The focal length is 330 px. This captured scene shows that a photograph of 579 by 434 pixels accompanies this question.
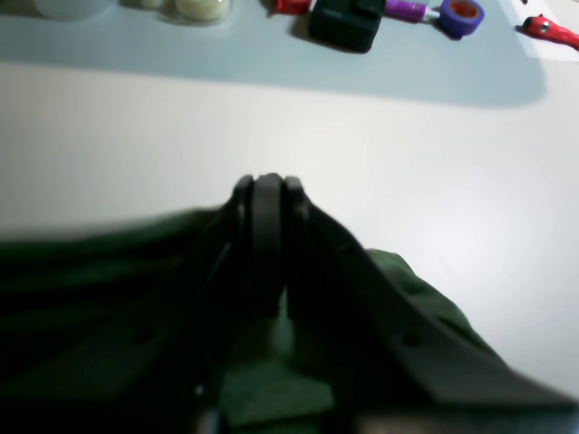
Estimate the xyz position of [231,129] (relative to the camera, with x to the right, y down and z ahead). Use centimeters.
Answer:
(-5.0, -7.4, 27.9)

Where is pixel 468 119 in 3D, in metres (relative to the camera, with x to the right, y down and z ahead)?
(0.173, -0.095, 0.325)

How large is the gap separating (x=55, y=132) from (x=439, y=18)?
40.8cm

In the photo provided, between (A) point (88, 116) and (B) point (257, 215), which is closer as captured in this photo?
(B) point (257, 215)

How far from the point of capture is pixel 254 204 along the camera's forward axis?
0.099 meters

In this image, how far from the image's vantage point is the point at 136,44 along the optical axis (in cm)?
30.5

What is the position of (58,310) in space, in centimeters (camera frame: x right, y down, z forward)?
(-13.1, 5.3, 18.2)

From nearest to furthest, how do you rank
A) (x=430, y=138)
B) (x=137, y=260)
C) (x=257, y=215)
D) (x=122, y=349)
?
(x=122, y=349) < (x=257, y=215) < (x=137, y=260) < (x=430, y=138)

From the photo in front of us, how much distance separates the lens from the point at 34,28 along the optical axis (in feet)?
0.975

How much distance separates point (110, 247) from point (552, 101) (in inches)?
17.31

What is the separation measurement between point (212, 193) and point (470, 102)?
0.271m

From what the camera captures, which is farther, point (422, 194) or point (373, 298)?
point (422, 194)

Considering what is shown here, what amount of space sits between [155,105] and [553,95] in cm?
40.2

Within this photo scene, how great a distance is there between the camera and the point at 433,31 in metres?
0.376

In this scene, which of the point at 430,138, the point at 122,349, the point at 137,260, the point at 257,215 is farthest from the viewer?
the point at 430,138

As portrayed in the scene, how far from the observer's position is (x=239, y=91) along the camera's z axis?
29.8 cm

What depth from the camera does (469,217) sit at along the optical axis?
27.6cm

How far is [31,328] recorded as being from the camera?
175 millimetres

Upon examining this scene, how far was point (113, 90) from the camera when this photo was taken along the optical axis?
0.279 m

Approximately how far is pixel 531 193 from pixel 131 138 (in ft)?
1.123

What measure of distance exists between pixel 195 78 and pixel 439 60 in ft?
0.839

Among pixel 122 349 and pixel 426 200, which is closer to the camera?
pixel 122 349

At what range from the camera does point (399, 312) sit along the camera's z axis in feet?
0.203
